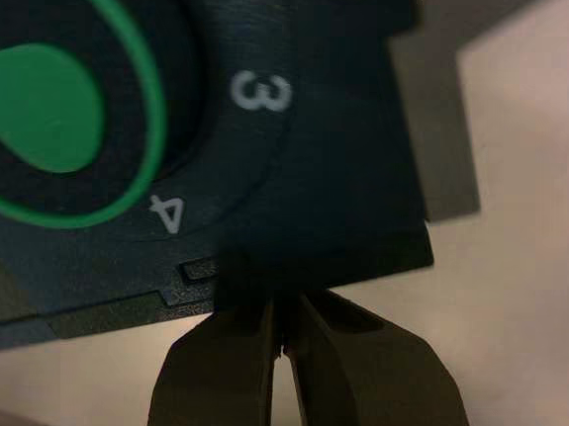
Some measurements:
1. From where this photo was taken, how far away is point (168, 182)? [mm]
88 millimeters
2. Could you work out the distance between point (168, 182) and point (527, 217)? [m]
0.159 meters
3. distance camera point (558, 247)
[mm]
188 millimeters
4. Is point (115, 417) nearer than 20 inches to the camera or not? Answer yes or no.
Yes
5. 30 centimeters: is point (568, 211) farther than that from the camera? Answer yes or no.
No
